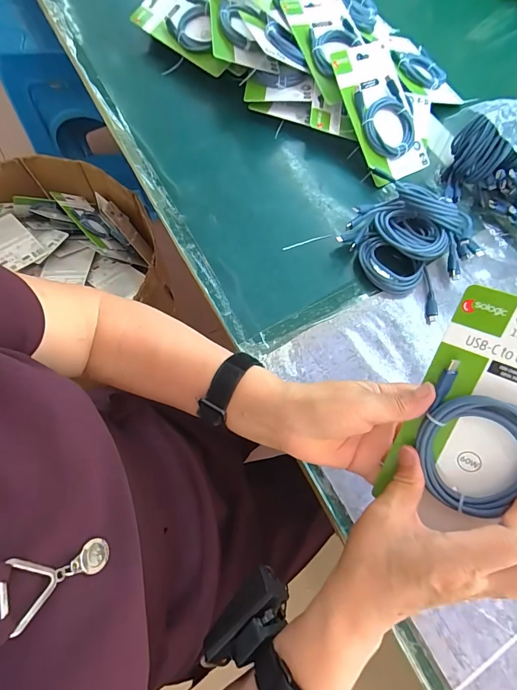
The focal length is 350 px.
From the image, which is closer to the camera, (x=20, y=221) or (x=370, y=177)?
(x=370, y=177)

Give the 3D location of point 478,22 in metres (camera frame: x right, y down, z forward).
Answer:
(0.454, -0.665, 0.713)

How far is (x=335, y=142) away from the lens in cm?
49.8

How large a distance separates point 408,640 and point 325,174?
0.534 m

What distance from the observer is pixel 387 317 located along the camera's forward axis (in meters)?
0.410

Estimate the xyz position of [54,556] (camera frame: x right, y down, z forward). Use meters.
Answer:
(-0.110, 0.114, 0.187)

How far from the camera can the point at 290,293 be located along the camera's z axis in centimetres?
42.1

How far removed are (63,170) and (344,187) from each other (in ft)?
2.145

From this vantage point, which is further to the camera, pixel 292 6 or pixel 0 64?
pixel 0 64

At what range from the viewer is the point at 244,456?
55.8cm

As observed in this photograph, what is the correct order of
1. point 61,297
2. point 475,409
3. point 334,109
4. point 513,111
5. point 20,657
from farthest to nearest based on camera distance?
point 334,109
point 513,111
point 61,297
point 475,409
point 20,657

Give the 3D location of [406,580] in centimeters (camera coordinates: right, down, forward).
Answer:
(9.2, 14.6, 21.5)

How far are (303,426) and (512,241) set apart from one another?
0.406 m

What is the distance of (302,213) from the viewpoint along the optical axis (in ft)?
1.520

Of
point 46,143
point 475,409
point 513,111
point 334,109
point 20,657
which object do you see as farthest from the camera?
point 46,143

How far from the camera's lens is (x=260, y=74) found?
499 mm

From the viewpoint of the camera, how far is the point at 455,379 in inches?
9.73

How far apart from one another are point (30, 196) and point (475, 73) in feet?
3.541

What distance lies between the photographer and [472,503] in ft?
0.788

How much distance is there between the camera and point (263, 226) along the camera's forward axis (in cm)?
45.3

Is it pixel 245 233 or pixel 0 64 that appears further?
pixel 0 64

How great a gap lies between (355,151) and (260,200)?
0.530 feet

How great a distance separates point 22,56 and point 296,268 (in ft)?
2.996
